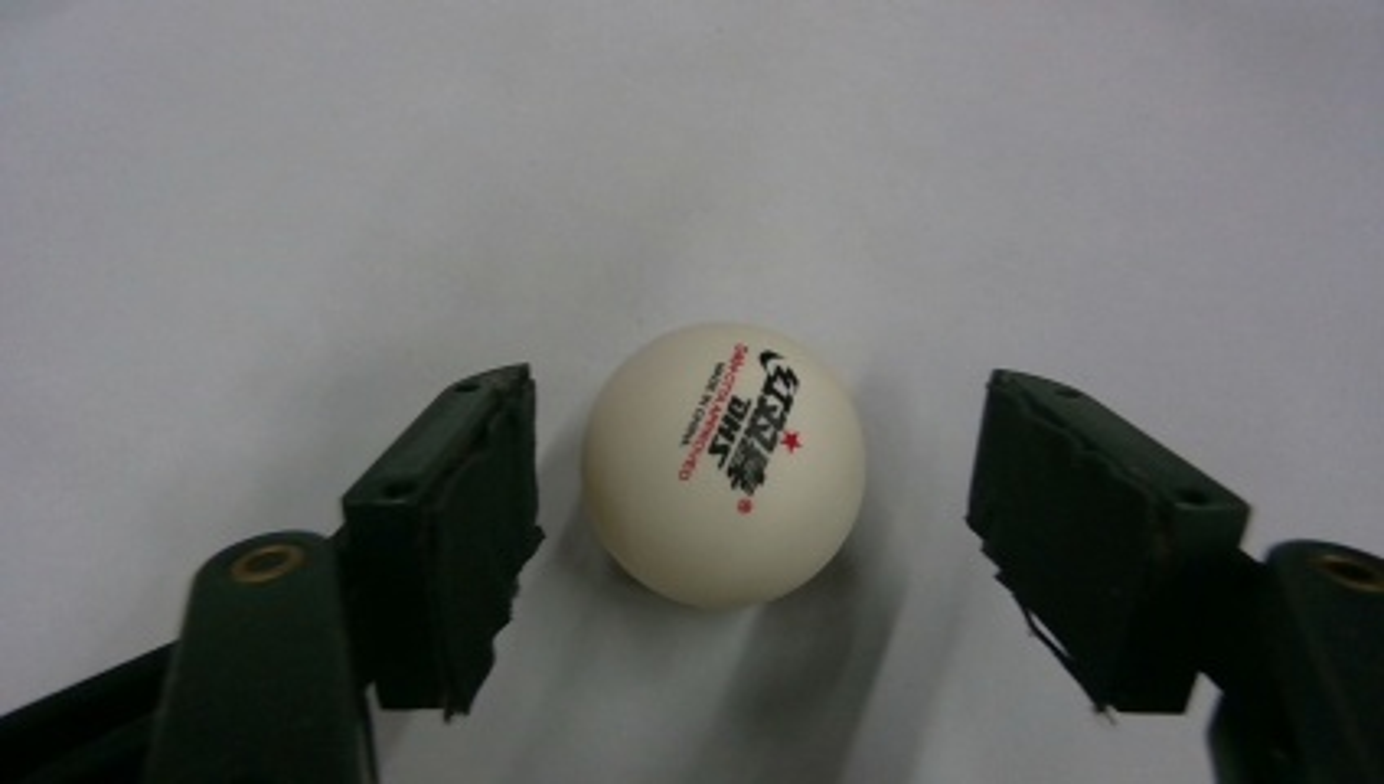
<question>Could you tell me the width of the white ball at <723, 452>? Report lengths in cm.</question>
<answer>Approximately 3.5 centimeters.</answer>
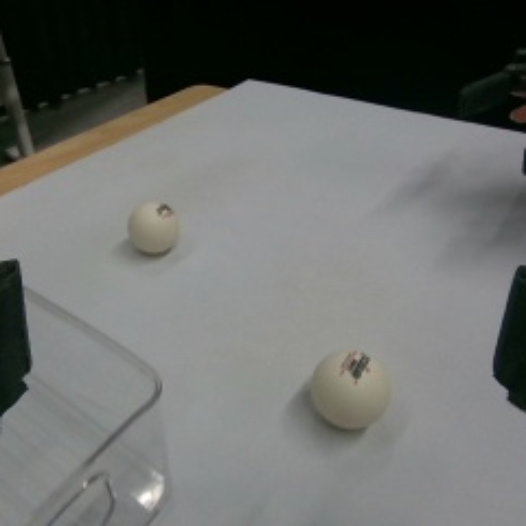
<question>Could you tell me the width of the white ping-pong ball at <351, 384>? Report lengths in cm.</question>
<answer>Approximately 3.8 centimeters.</answer>
